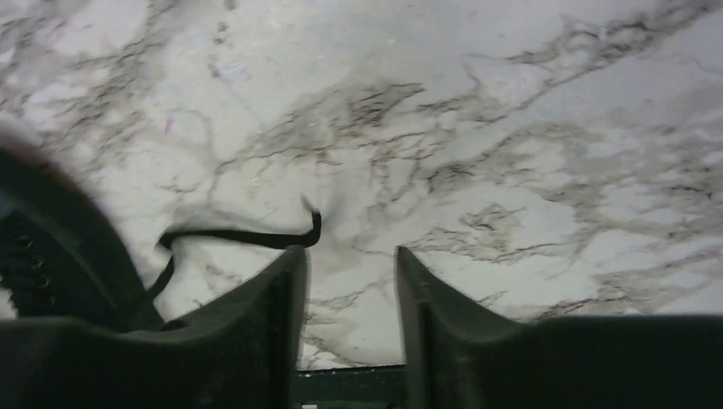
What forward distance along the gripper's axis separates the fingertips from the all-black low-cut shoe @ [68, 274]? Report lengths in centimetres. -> 4.8
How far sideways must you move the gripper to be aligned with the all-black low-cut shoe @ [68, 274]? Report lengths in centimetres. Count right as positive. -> -20.3
